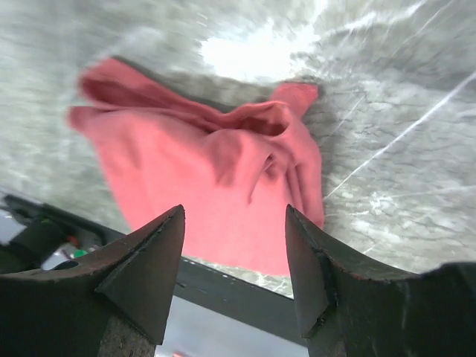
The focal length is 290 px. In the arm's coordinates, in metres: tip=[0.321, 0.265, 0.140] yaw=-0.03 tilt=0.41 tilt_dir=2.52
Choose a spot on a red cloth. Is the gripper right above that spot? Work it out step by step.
Red cloth: at (235, 166)
Going straight down, the gripper lands at: (271, 145)
Error right in the picture ≈ -0.023 m
Error up in the picture ≈ -0.018 m
Picture right, in the arm's axes = (cos(yaw), sin(yaw)) = (cos(-0.03), sin(-0.03)) = (1.000, -0.030)
Picture up, in the arm's axes = (-sin(yaw), cos(yaw)) = (0.030, 1.000)
Move = error right * picture right + error up * picture up = -0.023 * (1.000, -0.030) + (-0.018) * (0.030, 1.000) = (-0.024, -0.017) m
Target = tip + move = (0.321, 0.265) + (-0.024, -0.017) = (0.297, 0.248) m
Distance to move = sqrt((-0.024)^2 + (-0.017)^2) = 0.029 m
Lined up (within 0.02 m)? 0.029 >= 0.02, so no
